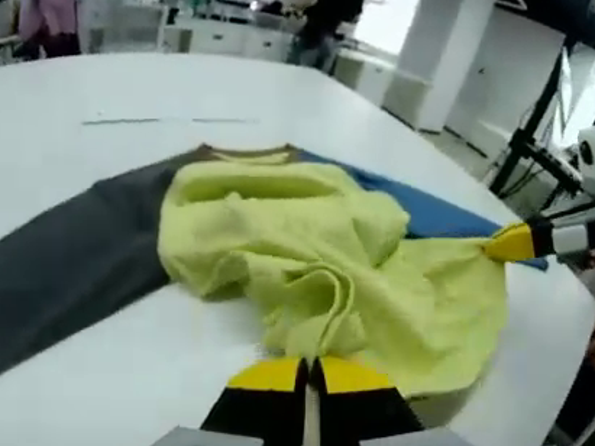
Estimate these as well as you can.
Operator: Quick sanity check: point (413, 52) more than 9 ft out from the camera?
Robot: yes
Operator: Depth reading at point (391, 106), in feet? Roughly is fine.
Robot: 13
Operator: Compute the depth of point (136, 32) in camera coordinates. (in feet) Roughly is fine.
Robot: 5
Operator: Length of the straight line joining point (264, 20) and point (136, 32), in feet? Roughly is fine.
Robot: 8
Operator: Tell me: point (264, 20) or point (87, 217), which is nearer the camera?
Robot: point (87, 217)
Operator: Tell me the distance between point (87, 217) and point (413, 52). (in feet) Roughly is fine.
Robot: 15
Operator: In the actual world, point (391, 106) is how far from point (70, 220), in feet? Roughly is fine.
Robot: 14
